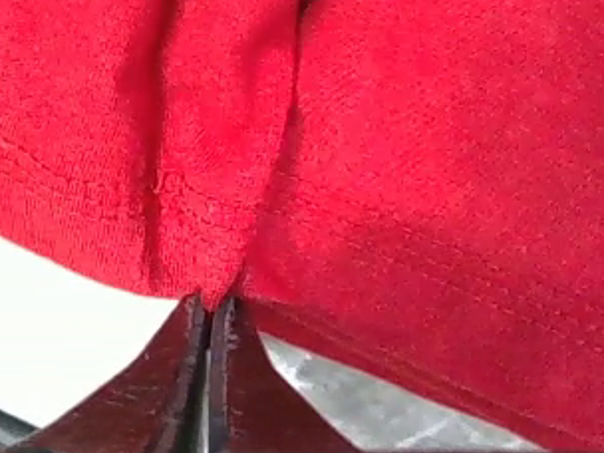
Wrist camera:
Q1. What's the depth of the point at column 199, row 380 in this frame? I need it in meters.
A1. 0.107 m.

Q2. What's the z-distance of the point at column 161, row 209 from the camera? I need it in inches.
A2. 5.7 in.

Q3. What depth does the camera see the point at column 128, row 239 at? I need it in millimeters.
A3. 147 mm.

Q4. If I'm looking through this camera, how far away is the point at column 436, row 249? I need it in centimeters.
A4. 14.1 cm.

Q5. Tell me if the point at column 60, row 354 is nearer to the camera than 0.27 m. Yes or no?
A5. Yes.

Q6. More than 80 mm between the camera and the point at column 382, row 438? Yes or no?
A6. Yes.

